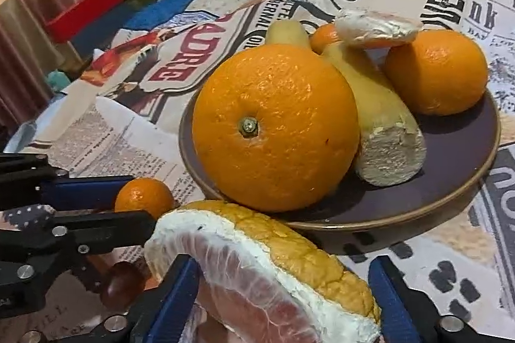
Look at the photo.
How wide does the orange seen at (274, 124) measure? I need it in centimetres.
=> Roughly 6.1 cm.
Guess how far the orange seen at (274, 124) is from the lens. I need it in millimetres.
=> Roughly 99 mm.
